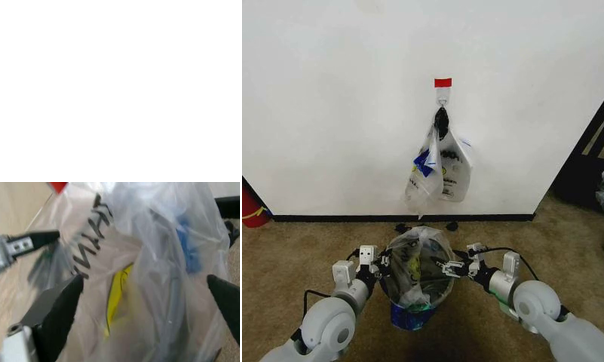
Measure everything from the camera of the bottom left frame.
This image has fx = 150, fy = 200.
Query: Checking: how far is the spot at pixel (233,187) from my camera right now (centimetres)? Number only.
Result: 35.2
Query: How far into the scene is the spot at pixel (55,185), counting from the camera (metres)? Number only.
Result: 0.843
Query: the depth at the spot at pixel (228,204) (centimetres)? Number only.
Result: 38.1
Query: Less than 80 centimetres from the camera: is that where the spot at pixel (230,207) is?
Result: yes
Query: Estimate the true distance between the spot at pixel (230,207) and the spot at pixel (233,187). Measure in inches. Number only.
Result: 1.6
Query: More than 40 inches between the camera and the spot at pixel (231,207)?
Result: no
